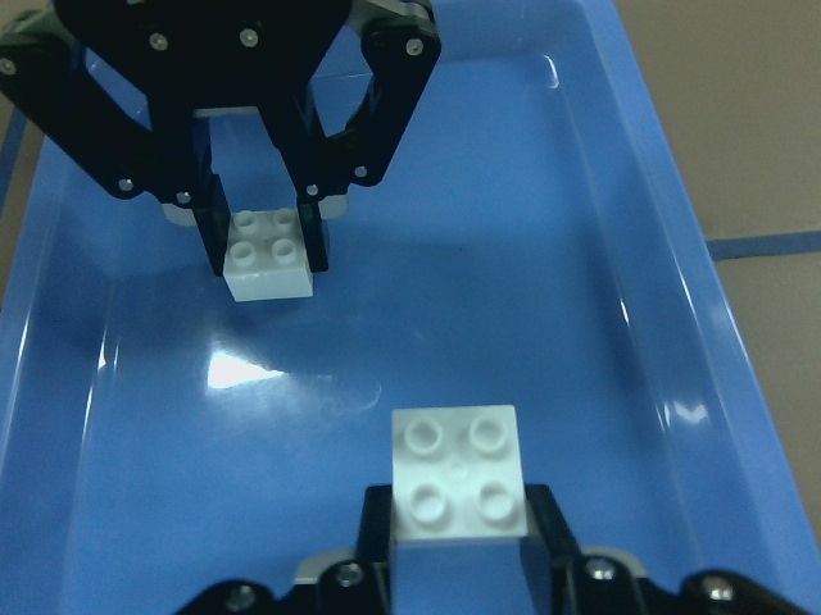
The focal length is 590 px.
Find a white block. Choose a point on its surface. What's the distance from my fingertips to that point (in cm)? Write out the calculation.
Where the fingertips would meet: at (458, 525), depth ≈ 16.0 cm
White block: at (457, 464), depth ≈ 14.5 cm
Forward = object depth - fingertip depth = 14.5 - 16.0 = -1.5 cm
Right of the fingertips ≈ -0.1 cm
Down from the fingertips ≈ -2.1 cm
Total distance = √(forward² + right² + down²) = √((-1.5)² + (-0.1)² + (-2.1)²) = 2.6 cm
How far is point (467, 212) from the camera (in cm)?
26.5
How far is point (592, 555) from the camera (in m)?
0.114
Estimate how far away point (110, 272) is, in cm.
26.4
